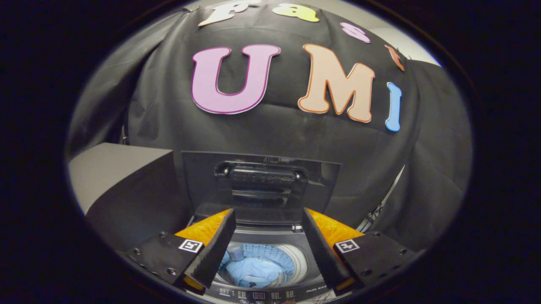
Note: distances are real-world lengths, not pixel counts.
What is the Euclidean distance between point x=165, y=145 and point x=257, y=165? 44.1 centimeters
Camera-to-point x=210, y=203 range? 30.7 centimeters
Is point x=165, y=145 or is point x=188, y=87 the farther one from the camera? Point x=165, y=145
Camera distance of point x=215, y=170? 26.8 centimeters
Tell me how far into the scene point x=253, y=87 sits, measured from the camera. 36.7 centimeters
